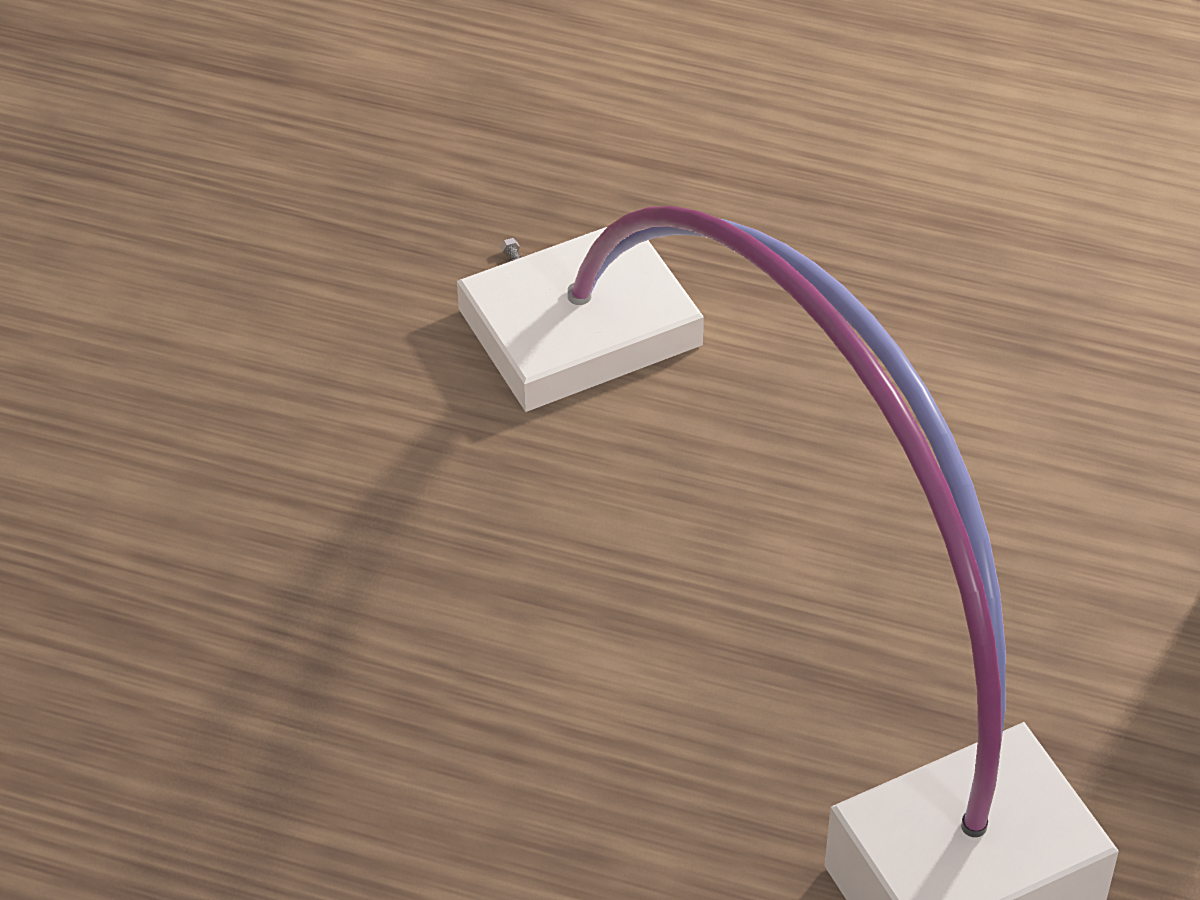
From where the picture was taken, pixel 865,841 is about 4.2 feet away.
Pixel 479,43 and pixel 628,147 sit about 0.4 feet from each other.
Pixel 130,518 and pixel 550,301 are 0.9 feet apart.
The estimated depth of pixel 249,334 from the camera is 5.2 feet.
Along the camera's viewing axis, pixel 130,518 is 4.9 feet out.
